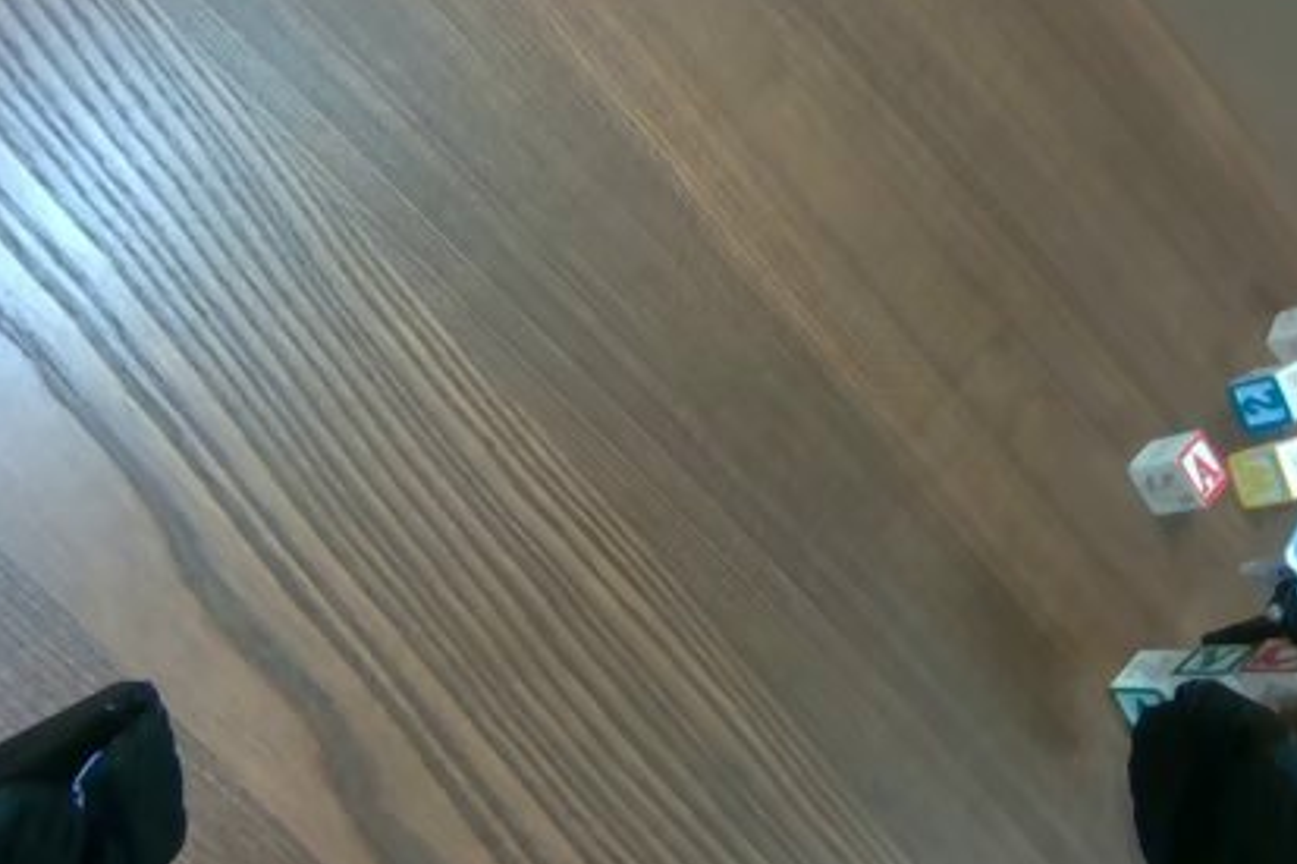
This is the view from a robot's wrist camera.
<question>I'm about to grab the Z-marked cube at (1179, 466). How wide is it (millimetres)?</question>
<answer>Approximately 40 millimetres</answer>
